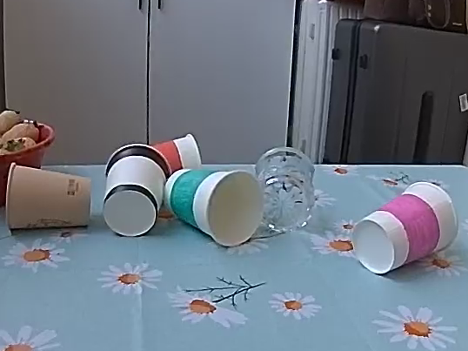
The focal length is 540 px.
(1) Mirror the photo across its vertical centre line. From the black-banded cup located at (133, 199), which way is the teal-sleeved cup located at (215, 204) now, right or left?
Options: right | left
Solution: left
(2) After mirroring the image left-to-right, would the tan paper cup located at (49, 196) sit to the right or left of the pink-sleeved cup located at (406, 226)?
Options: right | left
Solution: right
(3) From the viewpoint of someone looking back toward the camera, is the tan paper cup located at (49, 196) on their right or left?
Options: right | left
Solution: right
(4) Suppose a robot drags the pink-sleeved cup located at (406, 226) a little to the left. Relative to the image, is that toward the centre or away from the centre?
Options: toward the centre | away from the centre
Solution: toward the centre
(5) To bring the black-banded cup located at (133, 199) horizontally closer to the teal-sleeved cup located at (215, 204), is moving it leftward in the image the wrong way?
Options: no | yes
Solution: yes
